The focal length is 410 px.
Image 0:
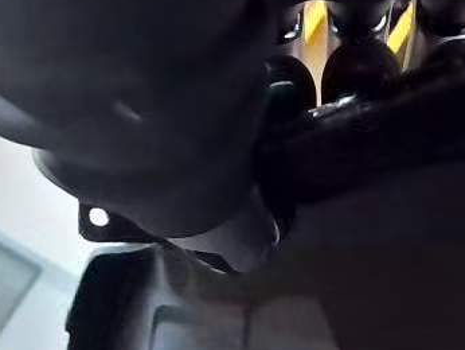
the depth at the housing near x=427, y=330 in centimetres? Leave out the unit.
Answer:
9.0
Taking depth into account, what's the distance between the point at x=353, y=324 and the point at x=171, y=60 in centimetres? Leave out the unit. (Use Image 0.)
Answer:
8.5
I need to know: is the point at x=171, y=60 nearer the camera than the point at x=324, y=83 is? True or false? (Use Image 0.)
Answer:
True.
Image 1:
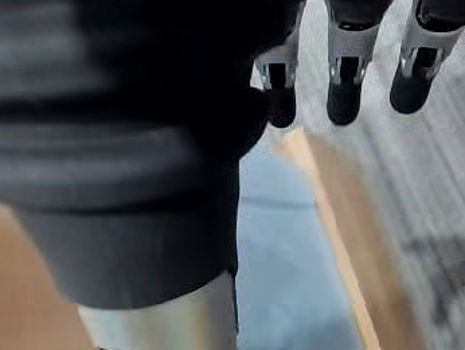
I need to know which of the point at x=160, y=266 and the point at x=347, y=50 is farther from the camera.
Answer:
point at x=347, y=50
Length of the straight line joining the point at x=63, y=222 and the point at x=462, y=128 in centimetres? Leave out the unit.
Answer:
59.9
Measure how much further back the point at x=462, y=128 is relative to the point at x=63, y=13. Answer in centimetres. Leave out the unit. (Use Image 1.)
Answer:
49.9
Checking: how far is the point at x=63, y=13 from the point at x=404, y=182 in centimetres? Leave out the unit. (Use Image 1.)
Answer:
59.1
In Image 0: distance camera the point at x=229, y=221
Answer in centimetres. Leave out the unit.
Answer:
8.5
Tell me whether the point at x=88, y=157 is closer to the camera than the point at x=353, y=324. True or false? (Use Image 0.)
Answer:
True.
